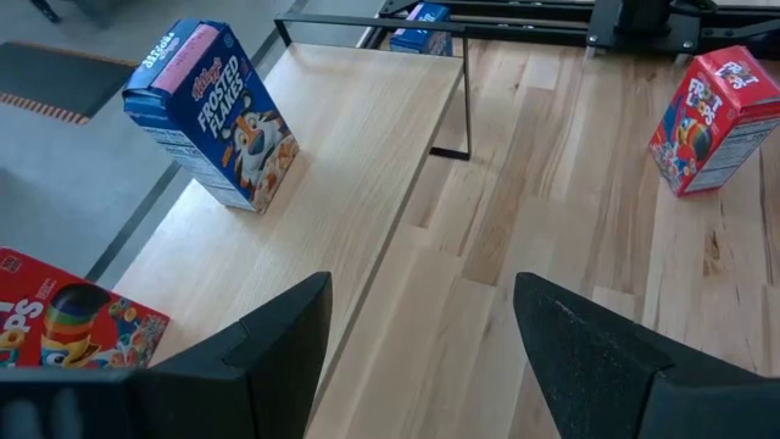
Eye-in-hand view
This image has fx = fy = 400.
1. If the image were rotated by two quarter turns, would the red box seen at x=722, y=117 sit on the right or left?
left
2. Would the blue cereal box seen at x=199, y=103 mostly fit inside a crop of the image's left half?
yes
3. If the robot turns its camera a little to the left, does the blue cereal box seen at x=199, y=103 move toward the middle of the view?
yes
